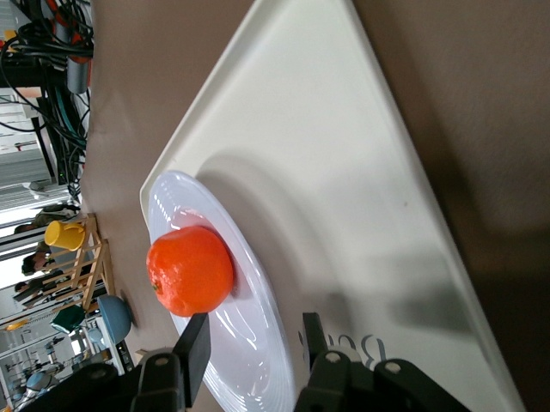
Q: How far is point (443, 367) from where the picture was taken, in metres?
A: 0.145 m
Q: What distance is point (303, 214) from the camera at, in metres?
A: 0.192 m
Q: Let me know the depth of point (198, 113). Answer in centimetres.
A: 25.0 cm
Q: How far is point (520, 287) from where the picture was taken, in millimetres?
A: 115 mm
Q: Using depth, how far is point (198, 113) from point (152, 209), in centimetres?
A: 11.9 cm
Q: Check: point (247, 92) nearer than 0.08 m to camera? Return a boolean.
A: false
